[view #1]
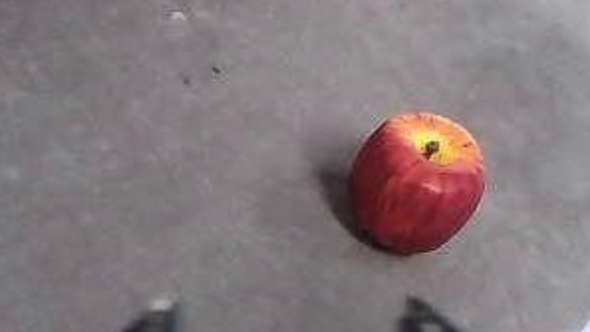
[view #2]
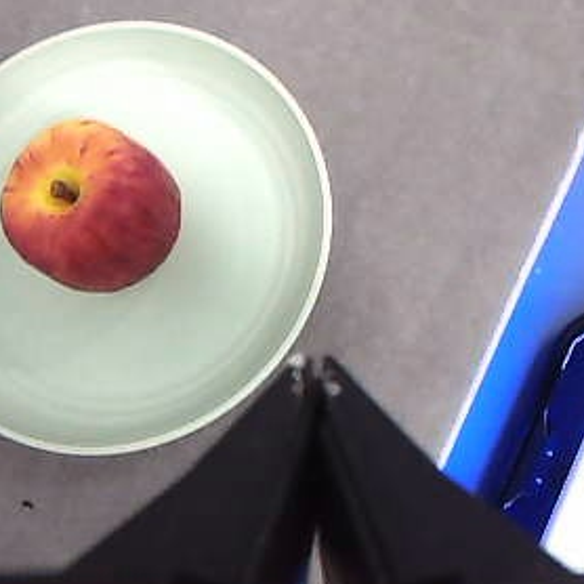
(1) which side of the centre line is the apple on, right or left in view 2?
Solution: Left.
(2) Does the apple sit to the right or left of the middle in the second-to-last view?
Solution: Right.
